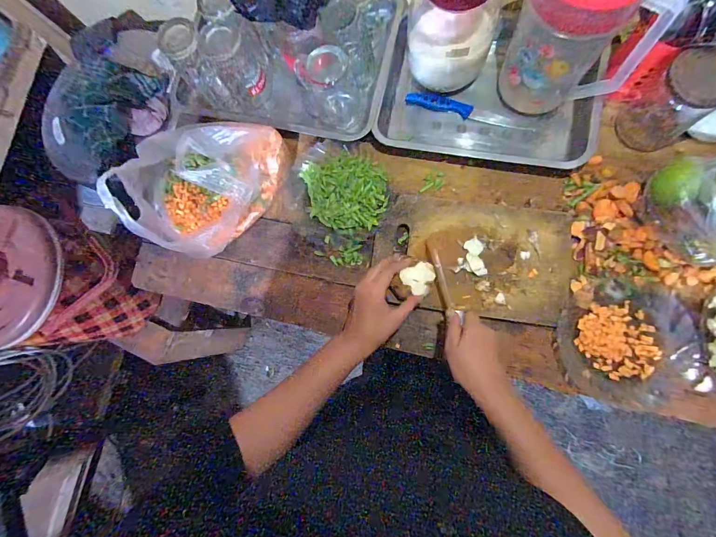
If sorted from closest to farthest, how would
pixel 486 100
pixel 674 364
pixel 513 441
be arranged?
pixel 513 441, pixel 674 364, pixel 486 100

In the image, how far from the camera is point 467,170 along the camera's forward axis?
0.602 m

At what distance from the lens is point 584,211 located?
54.8 cm

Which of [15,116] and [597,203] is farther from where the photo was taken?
[15,116]

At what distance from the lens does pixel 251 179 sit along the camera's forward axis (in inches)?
21.23

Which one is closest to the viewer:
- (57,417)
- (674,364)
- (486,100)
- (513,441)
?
(513,441)

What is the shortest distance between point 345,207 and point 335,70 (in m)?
0.205

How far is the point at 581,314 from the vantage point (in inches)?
20.68

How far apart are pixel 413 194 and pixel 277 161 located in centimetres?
23.2

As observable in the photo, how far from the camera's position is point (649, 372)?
503 millimetres

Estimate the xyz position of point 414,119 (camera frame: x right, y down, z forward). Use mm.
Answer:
(100, -264, 621)

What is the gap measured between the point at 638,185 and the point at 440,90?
13.64 inches

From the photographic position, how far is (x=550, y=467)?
0.394 metres

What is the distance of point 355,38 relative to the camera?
532 millimetres

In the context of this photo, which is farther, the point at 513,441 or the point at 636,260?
the point at 636,260

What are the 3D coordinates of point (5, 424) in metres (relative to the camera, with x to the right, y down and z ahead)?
(-1.003, 0.443, 0.996)

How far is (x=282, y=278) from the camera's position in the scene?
615mm

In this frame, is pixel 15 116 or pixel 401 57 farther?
pixel 15 116

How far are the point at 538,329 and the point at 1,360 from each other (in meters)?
1.253

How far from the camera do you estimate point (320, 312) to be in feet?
1.961

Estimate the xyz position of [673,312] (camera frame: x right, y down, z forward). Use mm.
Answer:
(453, 62, 502)

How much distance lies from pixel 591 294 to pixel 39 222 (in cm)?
100.6

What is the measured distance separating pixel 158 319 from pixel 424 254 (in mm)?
762
